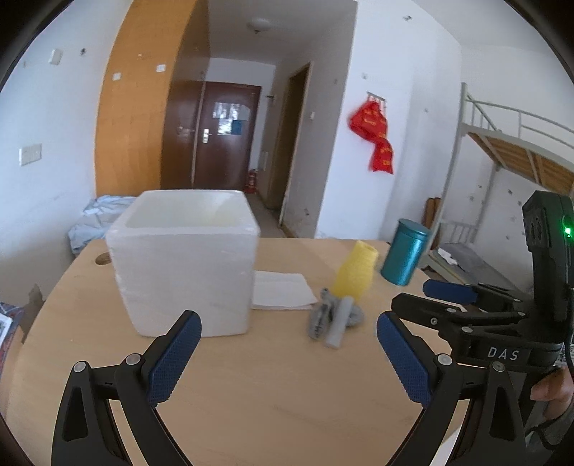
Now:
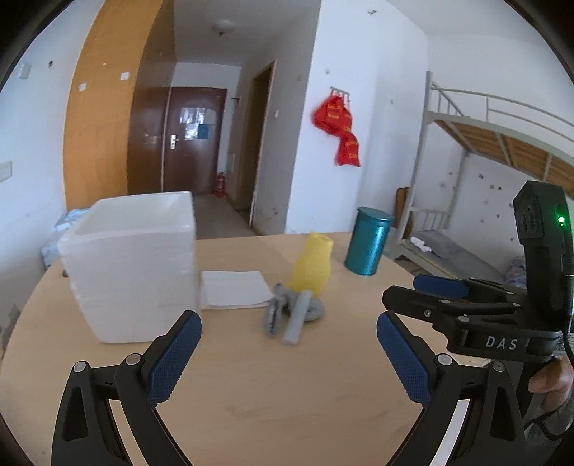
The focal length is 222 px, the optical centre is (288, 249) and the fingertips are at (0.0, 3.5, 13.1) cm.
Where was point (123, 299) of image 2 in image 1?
[173, 296]
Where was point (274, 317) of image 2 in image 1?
[320, 321]
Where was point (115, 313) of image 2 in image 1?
[162, 309]
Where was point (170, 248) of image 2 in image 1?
[230, 250]
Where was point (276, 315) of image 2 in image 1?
[322, 319]
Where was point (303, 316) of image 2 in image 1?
[345, 321]
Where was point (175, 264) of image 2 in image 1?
[234, 265]
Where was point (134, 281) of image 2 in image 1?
[189, 279]
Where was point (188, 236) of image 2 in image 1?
[252, 239]
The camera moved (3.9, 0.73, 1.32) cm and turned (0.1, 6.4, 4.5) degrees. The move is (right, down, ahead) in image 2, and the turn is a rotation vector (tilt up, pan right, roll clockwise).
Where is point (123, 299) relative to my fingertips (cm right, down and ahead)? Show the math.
Match in image 1: (173, 296)
Lens distortion: too large to triangulate
Depth by eye ≈ 20.1 cm
Right of the camera ≈ -19.3 cm
Down from the camera ≈ 5.9 cm
From the fingertips = (right, down, depth) - fingertips = (-19.3, 5.9, 20.1) - (0.0, 3.5, 13.1) = (-19.3, 2.4, 7.0) cm
Would closing now pinch that exact spot? no
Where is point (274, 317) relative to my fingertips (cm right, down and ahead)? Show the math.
Match in image 1: (320, 321)
Lens distortion: too large to triangulate
Depth by eye ≈ 30.1 cm
Right of the camera ≈ -1.9 cm
Down from the camera ≈ 9.6 cm
From the fingertips = (right, down, depth) - fingertips = (-1.9, 9.6, 30.1) - (0.0, 3.5, 13.1) = (-1.9, 6.1, 17.0) cm
Would closing now pinch that exact spot? no
